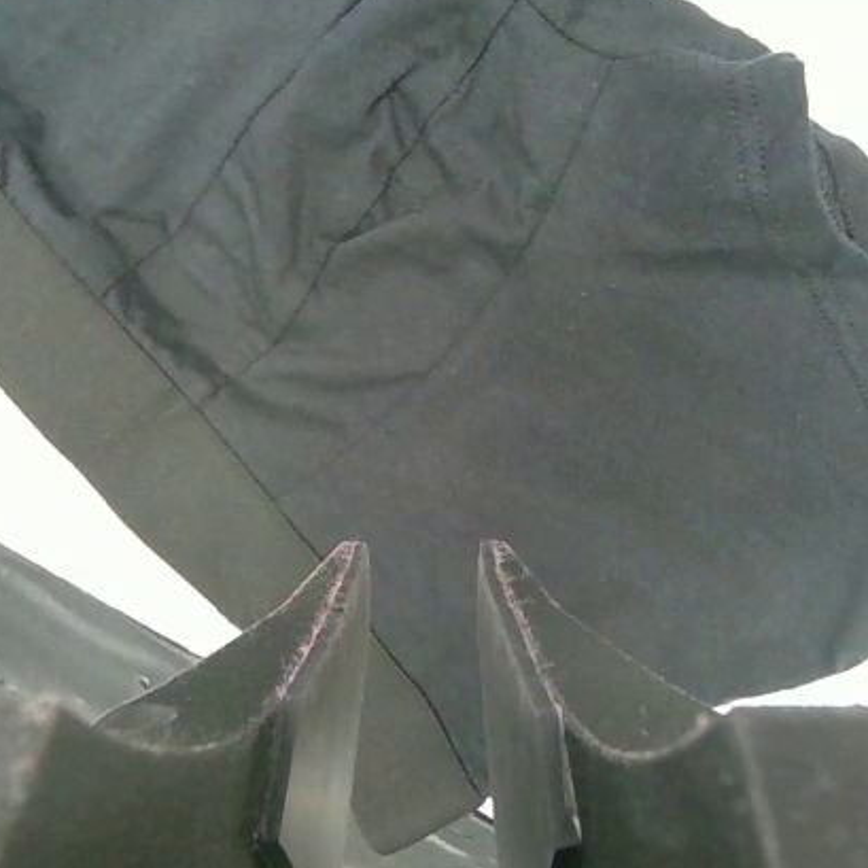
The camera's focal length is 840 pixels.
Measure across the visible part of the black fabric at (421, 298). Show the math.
Real size ~ 25.1 cm
Opposite edges: (67, 451), (818, 128)
Size in pixels = sqrt((818 - 67)**2 + (451 - 128)**2) = 818 px
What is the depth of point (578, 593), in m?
0.25
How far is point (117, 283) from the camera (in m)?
0.27
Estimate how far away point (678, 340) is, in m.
0.22
